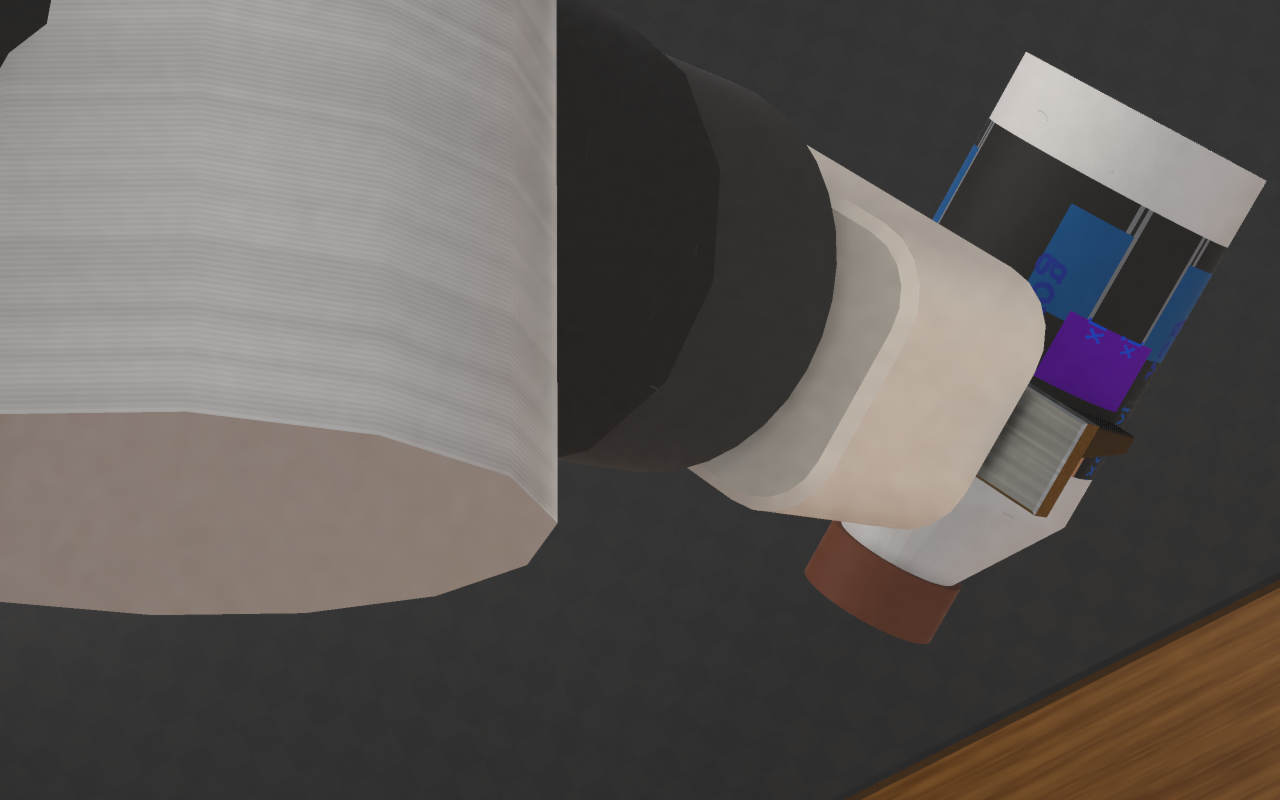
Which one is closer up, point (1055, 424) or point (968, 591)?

Point (1055, 424).

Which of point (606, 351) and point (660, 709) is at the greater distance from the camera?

Point (660, 709).

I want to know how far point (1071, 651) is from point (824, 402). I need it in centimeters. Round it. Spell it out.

Forty-one centimetres.

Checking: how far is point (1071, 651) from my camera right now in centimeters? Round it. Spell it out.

Seventy-seven centimetres.

